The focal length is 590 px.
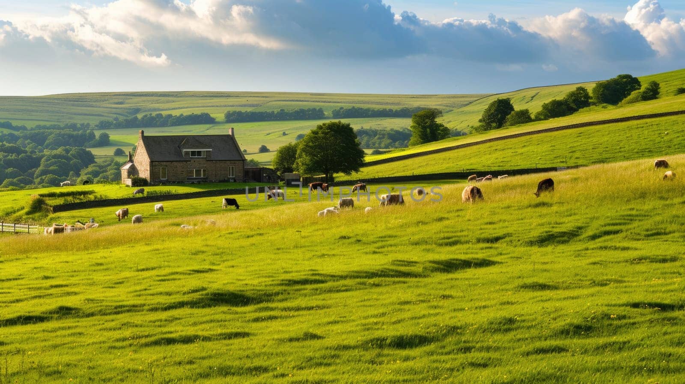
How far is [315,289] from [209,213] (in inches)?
1233

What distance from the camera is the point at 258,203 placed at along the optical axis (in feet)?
170

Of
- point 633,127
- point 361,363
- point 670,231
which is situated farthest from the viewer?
point 633,127

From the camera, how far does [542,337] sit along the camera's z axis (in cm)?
1172

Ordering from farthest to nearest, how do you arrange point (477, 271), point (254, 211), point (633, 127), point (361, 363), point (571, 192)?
1. point (633, 127)
2. point (254, 211)
3. point (571, 192)
4. point (477, 271)
5. point (361, 363)

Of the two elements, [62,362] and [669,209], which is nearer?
[62,362]

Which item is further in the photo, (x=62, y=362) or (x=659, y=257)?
(x=659, y=257)

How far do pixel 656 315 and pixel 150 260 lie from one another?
16321mm

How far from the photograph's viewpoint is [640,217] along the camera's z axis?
23562mm

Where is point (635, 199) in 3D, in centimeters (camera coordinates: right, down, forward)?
(1299, 32, 2598)

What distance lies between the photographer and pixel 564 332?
11.9 meters

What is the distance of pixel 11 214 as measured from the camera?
2335 inches

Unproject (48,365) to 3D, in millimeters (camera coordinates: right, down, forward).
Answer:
(-5457, 3227, 10898)

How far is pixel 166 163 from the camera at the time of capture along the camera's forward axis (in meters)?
79.0

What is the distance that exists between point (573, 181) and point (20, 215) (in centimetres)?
5071

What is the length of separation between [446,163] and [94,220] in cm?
4419

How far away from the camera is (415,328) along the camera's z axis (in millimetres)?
12414

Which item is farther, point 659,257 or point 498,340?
point 659,257

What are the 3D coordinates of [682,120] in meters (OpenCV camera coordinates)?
(40.28, -8.42, 69.50)

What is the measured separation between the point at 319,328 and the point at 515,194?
19.4m

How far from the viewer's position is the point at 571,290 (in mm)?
15328

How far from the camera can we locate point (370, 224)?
26578mm

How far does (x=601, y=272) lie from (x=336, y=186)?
145ft
